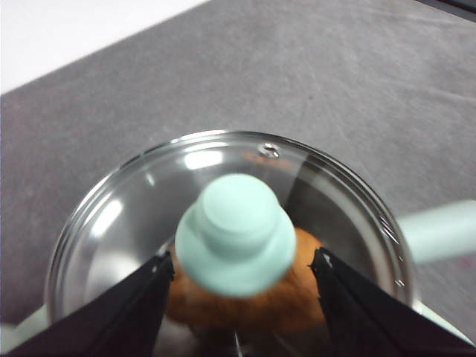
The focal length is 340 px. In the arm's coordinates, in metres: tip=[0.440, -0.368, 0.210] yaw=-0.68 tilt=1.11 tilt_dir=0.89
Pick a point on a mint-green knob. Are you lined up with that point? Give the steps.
Mint-green knob: at (235, 236)
Going straight down, the gripper lands at: (246, 260)
Error right in the picture ≈ -0.004 m
Error up in the picture ≈ 0.003 m
Picture right, in the arm's axes = (cos(yaw), sin(yaw)) = (cos(-0.68), sin(-0.68)) = (0.778, -0.629)
Picture up, in the arm's axes = (-sin(yaw), cos(yaw)) = (0.629, 0.778)
Move = error right · picture right + error up · picture up = -0.004 · (0.778, -0.629) + 0.003 · (0.629, 0.778) = (-0.001, 0.005) m
Goal = tip + move = (0.440, -0.368) + (-0.001, 0.005) = (0.439, -0.363) m
Distance to move = √((-0.001)² + 0.005²) = 0.005 m
Lined up (within 0.02 m)? 0.005 < 0.02, so yes
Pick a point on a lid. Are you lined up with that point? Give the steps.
Lid: at (128, 217)
Going straight down, the gripper lands at: (246, 260)
Error right in the picture ≈ -0.064 m
Error up in the picture ≈ 0.047 m
Picture right, in the arm's axes = (cos(yaw), sin(yaw)) = (cos(-0.68), sin(-0.68)) = (0.778, -0.629)
Picture up, in the arm's axes = (-sin(yaw), cos(yaw)) = (0.629, 0.778)
Move = error right · picture right + error up · picture up = -0.064 · (0.778, -0.629) + 0.047 · (0.629, 0.778) = (-0.020, 0.077) m
Goal = tip + move = (0.440, -0.368) + (-0.020, 0.077) = (0.420, -0.291) m
Distance to move = √((-0.020)² + 0.077²) = 0.080 m
Lined up (within 0.02 m)? 0.080 ≥ 0.02, so no
